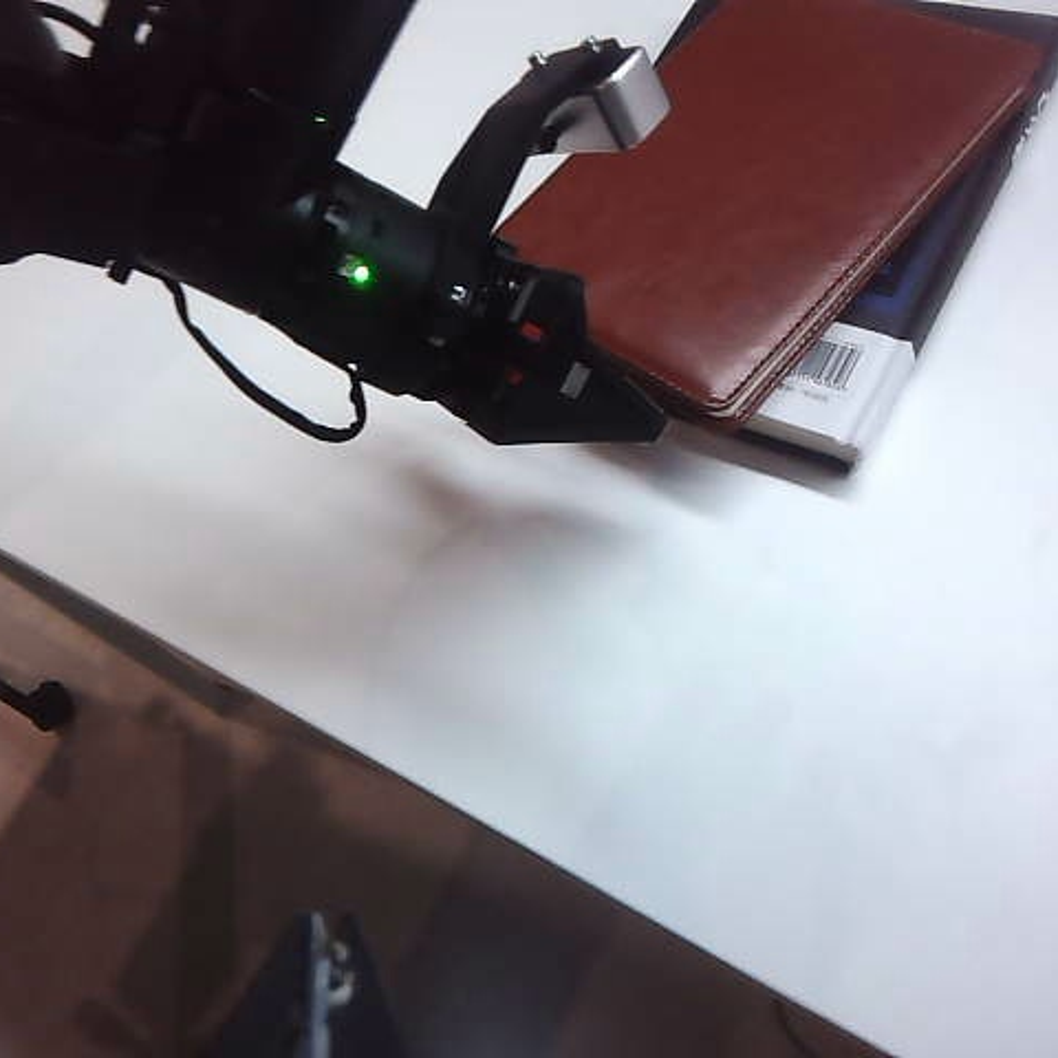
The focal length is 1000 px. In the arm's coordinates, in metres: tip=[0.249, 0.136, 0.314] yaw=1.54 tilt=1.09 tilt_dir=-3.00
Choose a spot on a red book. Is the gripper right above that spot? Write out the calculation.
Red book: at (774, 186)
Where the gripper would land: (655, 1052)
Error right in the image ≈ 0.085 m
Error up in the image ≈ 0.330 m
Image right, in the arm's axes = (cos(yaw), sin(yaw)) = (cos(1.54), sin(1.54)) = (0.031, 1.000)
Image up, in the arm's axes = (-sin(yaw), cos(yaw)) = (-1.000, 0.031)
Move = error right · image right + error up · image up = 0.085 · (0.031, 1.000) + 0.330 · (-1.000, 0.031) = (-0.327, 0.095) m
New position = tip + move = (0.249, 0.136) + (-0.327, 0.095) = (-0.078, 0.231) m
Length of the move = √((-0.327)² + 0.095²) = 0.341 m
Lined up (within 0.02 m)? 0.341 ≥ 0.02, so no
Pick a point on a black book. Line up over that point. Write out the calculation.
Black book: at (895, 364)
Where the gripper would land: (655, 1052)
Error right in the image ≈ 0.119 m
Error up in the image ≈ 0.246 m
Image right, in the arm's axes = (cos(yaw), sin(yaw)) = (cos(1.54), sin(1.54)) = (0.031, 1.000)
Image up, in the arm's axes = (-sin(yaw), cos(yaw)) = (-1.000, 0.031)
Move = error right · image right + error up · image up = 0.119 · (0.031, 1.000) + 0.246 · (-1.000, 0.031) = (-0.242, 0.127) m
New position = tip + move = (0.249, 0.136) + (-0.242, 0.127) = (0.007, 0.263) m
Length of the move = √((-0.242)² + 0.127²) = 0.273 m
Already lined up (within 0.02 m)? 0.273 ≥ 0.02, so no
